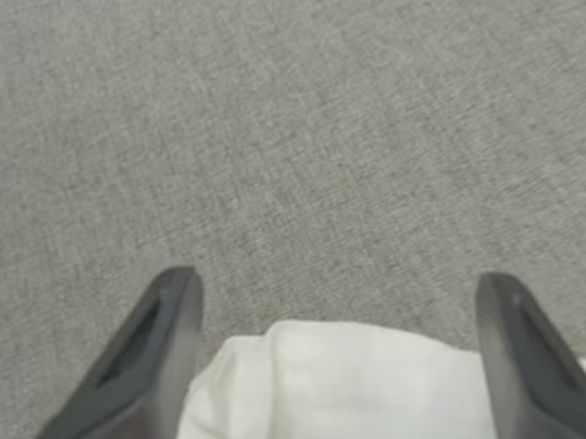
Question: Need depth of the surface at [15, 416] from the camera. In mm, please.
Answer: 178 millimeters

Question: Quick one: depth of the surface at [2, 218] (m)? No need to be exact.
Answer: 0.21 meters

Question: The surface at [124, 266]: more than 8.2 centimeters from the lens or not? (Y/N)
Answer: Y

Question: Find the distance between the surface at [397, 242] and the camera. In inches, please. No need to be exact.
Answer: 7 inches

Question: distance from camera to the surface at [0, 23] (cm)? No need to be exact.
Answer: 26 centimeters

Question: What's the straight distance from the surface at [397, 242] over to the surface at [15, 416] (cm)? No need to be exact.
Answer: 10 centimeters

